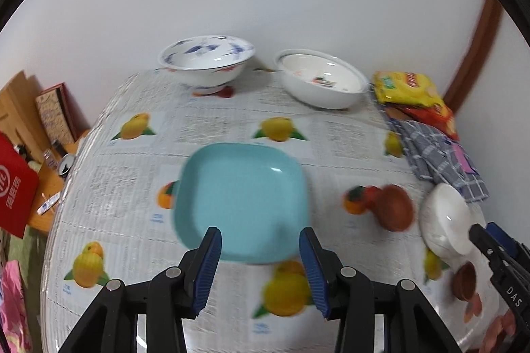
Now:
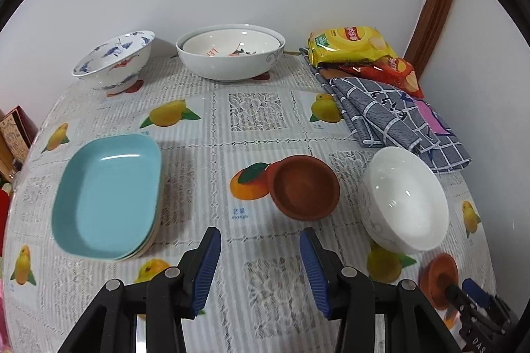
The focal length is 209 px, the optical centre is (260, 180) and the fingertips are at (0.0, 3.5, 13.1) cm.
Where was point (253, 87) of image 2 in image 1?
[340, 118]
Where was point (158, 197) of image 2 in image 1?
[302, 210]
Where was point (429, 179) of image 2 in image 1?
[463, 208]
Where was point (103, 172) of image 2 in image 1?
[229, 177]
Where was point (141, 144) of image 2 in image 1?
[277, 157]
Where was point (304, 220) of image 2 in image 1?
[398, 231]
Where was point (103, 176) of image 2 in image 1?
[229, 181]
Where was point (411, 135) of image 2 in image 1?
[455, 176]
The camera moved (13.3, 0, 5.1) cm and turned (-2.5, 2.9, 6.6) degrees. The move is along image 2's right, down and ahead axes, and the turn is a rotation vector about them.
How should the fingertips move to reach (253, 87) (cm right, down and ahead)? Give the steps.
In image 1: (340, 118)
Lens distortion: too large to triangulate
Depth: about 31.1 cm
Right of the camera: about -1.1 cm
Down from the camera: about -14.8 cm
From the fingertips = (right, down, depth) - fingertips = (-1.1, -14.8, 31.1) - (0.0, 3.5, 13.1) = (-1.1, -18.3, 18.0) cm
Would closing now pinch that exact spot? no
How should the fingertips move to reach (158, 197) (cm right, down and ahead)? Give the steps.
In image 1: (302, 210)
Lens distortion: too large to triangulate
Depth: about 16.9 cm
Right of the camera: about -9.0 cm
Down from the camera: about 1.5 cm
From the fingertips = (right, down, depth) - fingertips = (-9.0, 1.5, 16.9) - (0.0, 3.5, 13.1) = (-9.0, -2.0, 3.8) cm
Would closing now pinch that exact spot? no
